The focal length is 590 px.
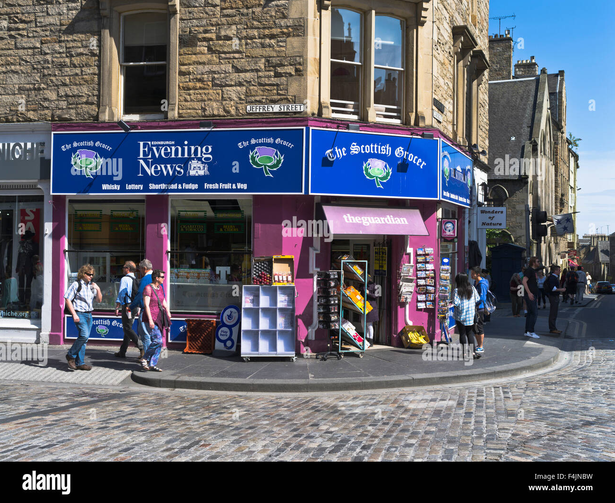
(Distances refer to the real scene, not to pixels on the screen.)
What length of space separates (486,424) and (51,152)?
10.4 m

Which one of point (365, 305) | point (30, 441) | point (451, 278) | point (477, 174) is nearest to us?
point (30, 441)

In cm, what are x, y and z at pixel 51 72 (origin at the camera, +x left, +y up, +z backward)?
(552, 386, -1280)

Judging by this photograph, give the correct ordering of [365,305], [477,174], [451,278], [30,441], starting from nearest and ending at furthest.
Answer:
[30,441], [365,305], [451,278], [477,174]

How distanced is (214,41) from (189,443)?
28.2ft

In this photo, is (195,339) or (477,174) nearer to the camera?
(195,339)

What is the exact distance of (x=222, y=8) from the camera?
39.3 ft

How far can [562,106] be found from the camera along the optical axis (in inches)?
2084

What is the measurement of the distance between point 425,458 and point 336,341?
6.14 metres

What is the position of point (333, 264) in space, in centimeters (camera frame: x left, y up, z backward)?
(-55, -28, -1266)

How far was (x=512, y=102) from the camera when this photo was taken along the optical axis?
135ft

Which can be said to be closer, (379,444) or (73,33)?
(379,444)

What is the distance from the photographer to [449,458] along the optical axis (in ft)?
18.1

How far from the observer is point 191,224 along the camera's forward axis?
12.4 meters

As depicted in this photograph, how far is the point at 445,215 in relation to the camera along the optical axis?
1476cm

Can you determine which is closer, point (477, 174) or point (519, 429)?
point (519, 429)

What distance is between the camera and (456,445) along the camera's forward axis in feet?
19.6

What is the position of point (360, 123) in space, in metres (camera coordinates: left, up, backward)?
(-1.06, 2.59, -12.02)

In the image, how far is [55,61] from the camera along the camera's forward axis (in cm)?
1278

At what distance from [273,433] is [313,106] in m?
7.11

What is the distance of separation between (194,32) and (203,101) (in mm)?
1423

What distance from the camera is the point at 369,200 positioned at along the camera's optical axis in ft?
40.7

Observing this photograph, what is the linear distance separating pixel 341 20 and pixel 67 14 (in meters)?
5.84
